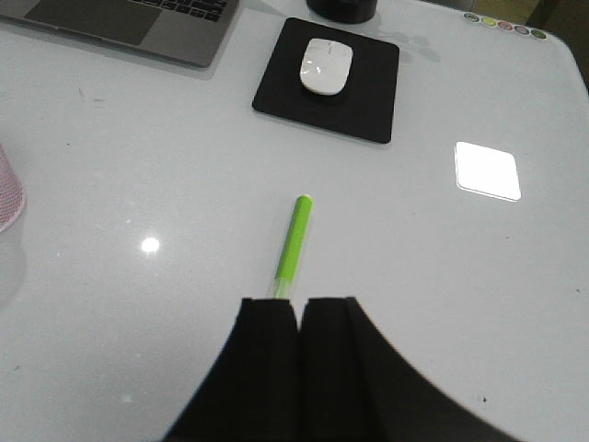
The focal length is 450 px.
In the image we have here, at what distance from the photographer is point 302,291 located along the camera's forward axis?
15.27 inches

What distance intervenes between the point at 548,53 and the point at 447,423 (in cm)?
78.0

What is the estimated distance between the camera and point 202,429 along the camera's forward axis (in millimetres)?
69

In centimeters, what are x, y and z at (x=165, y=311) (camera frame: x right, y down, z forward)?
(-9.9, 8.0, 35.7)

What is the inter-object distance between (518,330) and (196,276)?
11.15 inches

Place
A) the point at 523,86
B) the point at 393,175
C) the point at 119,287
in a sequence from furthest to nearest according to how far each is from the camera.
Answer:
the point at 523,86
the point at 393,175
the point at 119,287

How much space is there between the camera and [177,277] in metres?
0.376

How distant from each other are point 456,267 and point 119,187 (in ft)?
1.060

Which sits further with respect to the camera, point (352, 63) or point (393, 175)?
point (352, 63)

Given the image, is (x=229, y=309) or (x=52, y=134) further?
(x=52, y=134)

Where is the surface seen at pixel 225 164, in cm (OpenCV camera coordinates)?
(-6.8, -4.7, 45.9)

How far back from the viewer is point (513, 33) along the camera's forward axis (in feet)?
2.360

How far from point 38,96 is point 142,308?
270 millimetres

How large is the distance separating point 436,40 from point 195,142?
0.410m

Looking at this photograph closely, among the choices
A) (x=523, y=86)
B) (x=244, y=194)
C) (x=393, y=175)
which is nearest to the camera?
(x=244, y=194)

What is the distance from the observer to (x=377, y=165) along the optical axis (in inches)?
19.45

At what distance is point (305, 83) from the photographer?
1.746 ft

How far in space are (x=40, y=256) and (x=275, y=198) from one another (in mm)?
207

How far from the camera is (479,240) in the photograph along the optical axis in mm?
454

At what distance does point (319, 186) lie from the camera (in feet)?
1.517

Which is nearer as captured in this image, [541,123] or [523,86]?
[541,123]

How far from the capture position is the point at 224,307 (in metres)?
0.368

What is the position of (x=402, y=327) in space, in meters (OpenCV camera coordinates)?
(0.093, 0.098, 0.383)
